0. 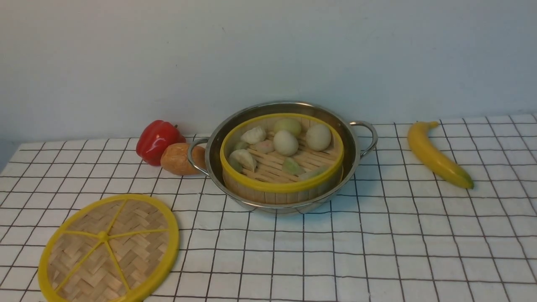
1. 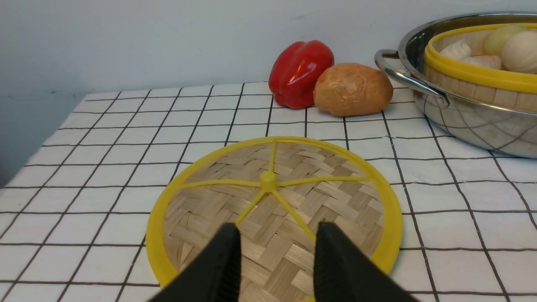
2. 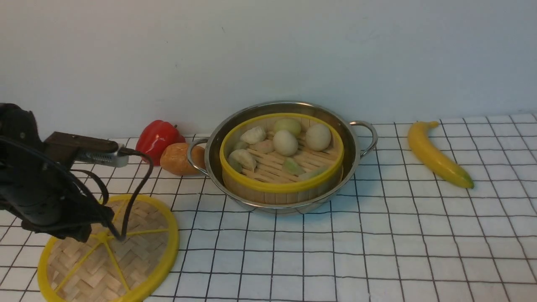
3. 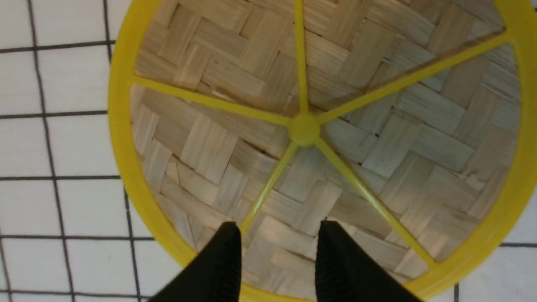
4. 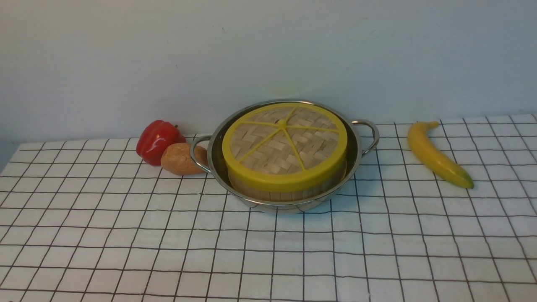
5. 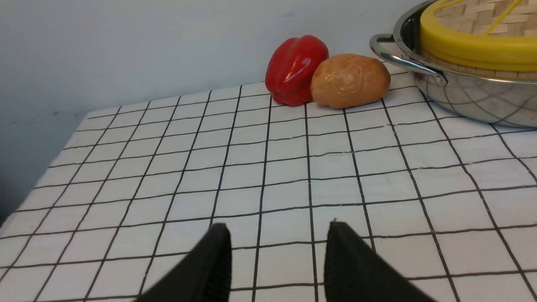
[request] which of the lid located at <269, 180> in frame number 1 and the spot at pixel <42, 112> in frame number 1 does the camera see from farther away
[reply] The spot at pixel <42, 112> in frame number 1.
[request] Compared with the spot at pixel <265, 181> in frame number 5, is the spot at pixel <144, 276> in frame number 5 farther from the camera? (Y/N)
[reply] N.
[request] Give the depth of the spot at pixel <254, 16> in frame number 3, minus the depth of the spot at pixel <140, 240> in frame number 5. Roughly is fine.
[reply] -17 centimetres.
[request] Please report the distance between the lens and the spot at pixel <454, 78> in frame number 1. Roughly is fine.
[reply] 38 centimetres.
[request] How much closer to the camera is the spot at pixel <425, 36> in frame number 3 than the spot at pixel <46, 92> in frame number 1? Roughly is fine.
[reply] 41 centimetres.
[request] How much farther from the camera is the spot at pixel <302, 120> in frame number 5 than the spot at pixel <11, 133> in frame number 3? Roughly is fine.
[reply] 24 centimetres.
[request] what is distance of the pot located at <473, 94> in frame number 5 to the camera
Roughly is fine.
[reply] 36 centimetres.
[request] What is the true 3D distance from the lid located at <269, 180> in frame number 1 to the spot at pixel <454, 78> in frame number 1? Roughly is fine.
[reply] 21 centimetres.
